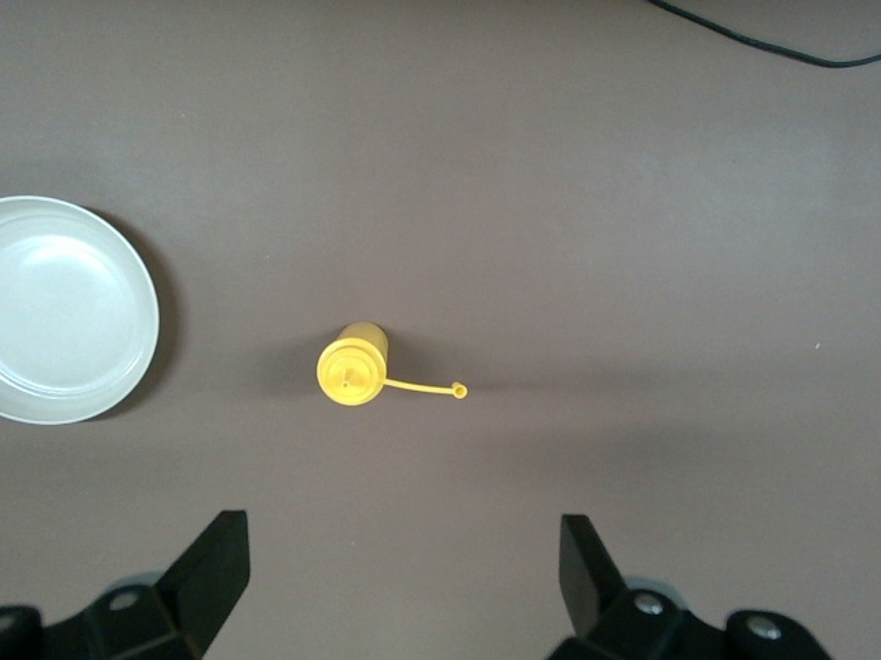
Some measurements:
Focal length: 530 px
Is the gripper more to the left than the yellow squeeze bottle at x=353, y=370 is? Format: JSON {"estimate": false}
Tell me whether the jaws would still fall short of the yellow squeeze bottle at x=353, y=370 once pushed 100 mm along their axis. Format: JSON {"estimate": true}
